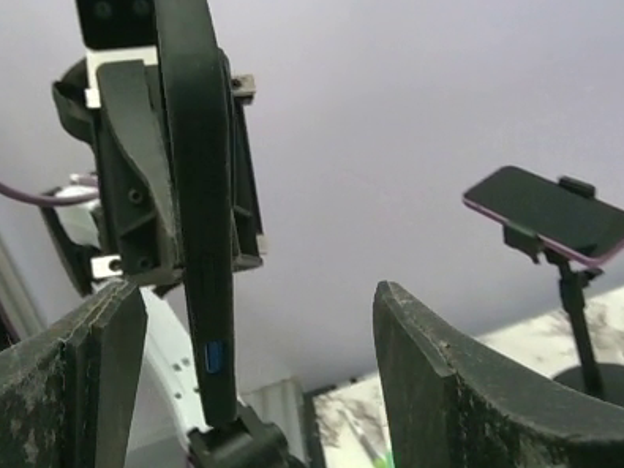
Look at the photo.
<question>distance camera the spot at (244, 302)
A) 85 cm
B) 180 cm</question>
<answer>A)</answer>
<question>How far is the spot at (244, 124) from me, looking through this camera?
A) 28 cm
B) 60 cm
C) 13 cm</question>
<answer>A)</answer>
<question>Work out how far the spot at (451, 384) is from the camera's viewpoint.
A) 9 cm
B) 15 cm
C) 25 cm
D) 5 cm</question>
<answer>A)</answer>
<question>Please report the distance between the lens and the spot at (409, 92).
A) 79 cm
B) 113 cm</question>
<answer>A)</answer>
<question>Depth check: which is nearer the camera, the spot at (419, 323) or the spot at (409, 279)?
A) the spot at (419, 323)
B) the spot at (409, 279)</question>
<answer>A)</answer>
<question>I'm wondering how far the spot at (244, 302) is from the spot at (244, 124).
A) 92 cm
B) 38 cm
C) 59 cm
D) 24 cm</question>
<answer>C)</answer>
